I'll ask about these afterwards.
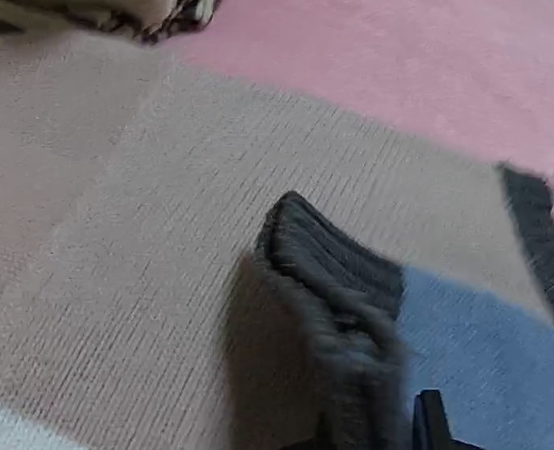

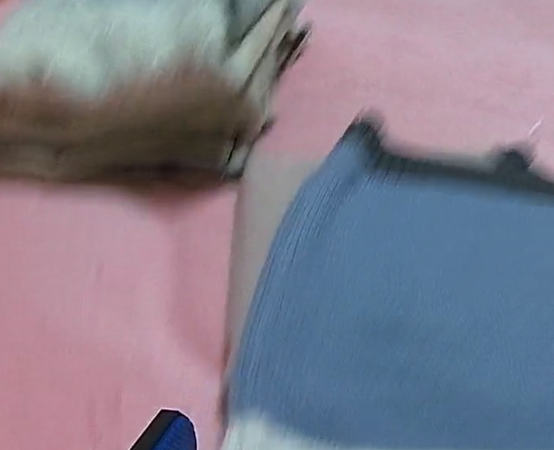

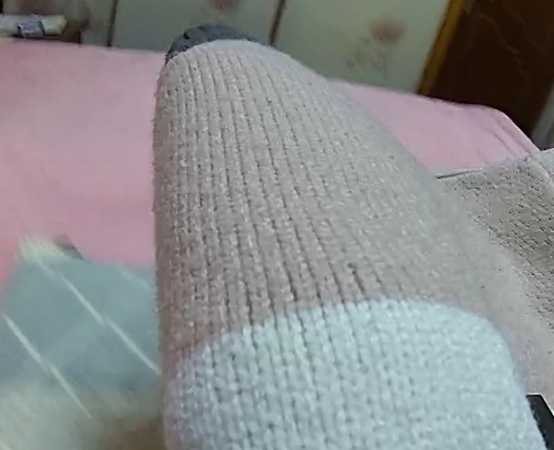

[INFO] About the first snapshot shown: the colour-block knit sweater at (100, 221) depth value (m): 0.131
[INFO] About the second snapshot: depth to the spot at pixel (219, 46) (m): 0.278
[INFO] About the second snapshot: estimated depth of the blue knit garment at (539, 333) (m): 0.205
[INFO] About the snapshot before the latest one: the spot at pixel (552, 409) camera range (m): 0.175
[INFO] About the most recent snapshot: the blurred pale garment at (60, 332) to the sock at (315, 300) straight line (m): 0.319
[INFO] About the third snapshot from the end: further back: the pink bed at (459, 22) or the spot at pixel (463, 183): pink bed at (459, 22)
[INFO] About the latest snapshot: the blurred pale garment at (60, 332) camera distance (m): 0.342
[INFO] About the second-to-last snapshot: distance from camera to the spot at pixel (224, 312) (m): 0.241
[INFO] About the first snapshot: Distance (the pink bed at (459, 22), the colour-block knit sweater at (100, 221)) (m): 0.307
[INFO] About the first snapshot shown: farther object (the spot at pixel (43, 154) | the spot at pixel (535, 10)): spot at pixel (535, 10)
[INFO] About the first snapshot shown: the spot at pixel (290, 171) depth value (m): 0.160
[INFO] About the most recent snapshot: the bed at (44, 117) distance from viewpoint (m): 0.909
